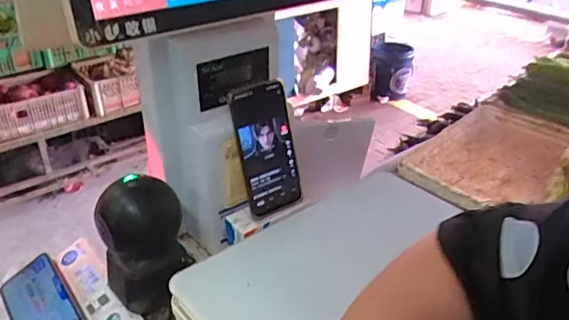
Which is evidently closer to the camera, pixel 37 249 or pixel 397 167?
pixel 397 167

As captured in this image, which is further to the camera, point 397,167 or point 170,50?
point 397,167

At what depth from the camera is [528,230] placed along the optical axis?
0.976ft

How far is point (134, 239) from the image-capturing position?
1.908ft

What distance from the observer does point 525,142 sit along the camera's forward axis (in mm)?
1073

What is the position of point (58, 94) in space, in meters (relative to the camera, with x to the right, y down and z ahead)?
(-1.109, -0.322, 2.476)

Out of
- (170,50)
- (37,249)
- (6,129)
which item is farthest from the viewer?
(6,129)

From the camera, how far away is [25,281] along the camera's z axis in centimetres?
68.0

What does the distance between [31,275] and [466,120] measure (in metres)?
0.928

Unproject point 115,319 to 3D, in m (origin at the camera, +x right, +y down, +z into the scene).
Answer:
(-0.203, 0.192, 0.606)

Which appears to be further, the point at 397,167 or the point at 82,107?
the point at 82,107

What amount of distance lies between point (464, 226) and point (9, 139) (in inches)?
101.33

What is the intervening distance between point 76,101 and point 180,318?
7.538 feet

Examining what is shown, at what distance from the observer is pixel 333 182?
0.830 metres

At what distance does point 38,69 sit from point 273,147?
2.145 meters

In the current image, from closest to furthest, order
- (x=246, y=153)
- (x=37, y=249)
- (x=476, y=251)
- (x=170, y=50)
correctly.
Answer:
(x=476, y=251) → (x=170, y=50) → (x=246, y=153) → (x=37, y=249)

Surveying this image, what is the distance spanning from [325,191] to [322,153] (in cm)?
10.8

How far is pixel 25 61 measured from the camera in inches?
91.78

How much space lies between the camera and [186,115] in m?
0.593

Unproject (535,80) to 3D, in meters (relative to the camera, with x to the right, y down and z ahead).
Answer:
(0.820, -0.261, 1.644)

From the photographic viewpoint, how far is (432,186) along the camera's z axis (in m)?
1.002

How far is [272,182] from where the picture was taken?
631 mm

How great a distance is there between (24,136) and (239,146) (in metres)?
2.264
